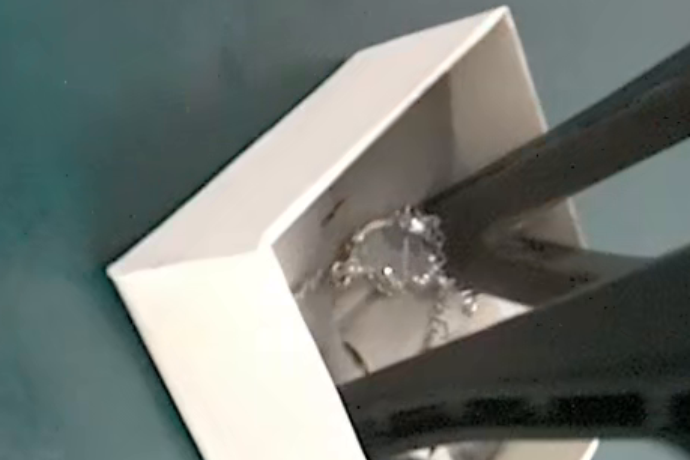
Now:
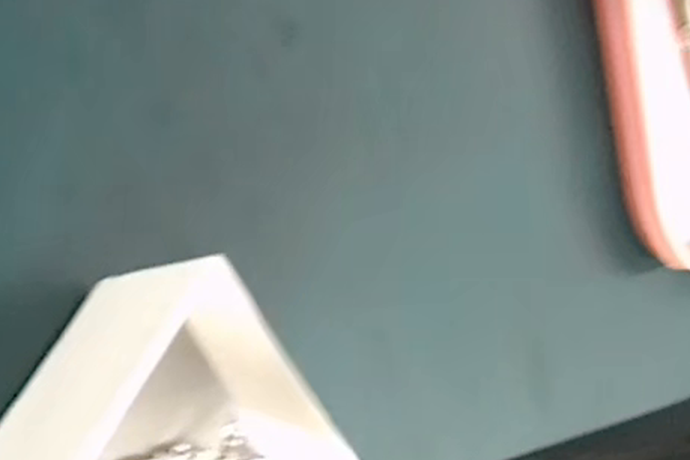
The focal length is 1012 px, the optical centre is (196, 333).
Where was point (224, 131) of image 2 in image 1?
[391, 16]
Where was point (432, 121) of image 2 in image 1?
[599, 23]
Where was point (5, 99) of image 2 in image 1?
out of view
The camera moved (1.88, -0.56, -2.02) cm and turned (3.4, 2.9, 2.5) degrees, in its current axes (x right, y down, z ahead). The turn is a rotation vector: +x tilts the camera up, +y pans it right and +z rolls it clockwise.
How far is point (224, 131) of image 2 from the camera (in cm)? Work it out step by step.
In image 1: (391, 16)
Lens distortion: small, but non-square pixels can throw off triangulation
Estimated depth ≈ 21.7 cm
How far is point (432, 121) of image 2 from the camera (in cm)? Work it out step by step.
In image 1: (599, 23)
Lens distortion: small, but non-square pixels can throw off triangulation
Estimated depth ≈ 27.6 cm
